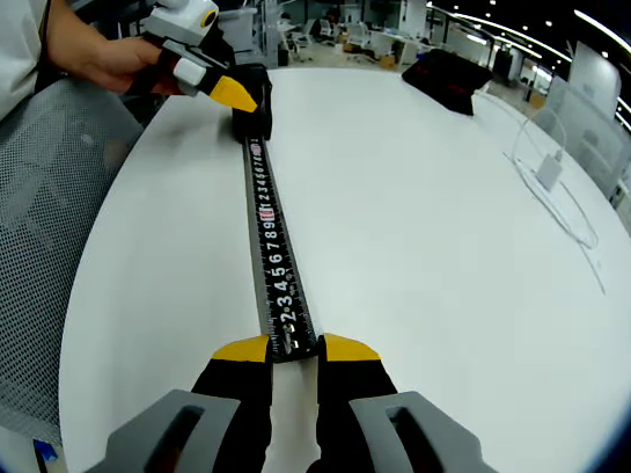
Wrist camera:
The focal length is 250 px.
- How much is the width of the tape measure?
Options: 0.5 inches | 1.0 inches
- 1.0 inches
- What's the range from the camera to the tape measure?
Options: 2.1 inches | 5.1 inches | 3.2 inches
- 5.1 inches
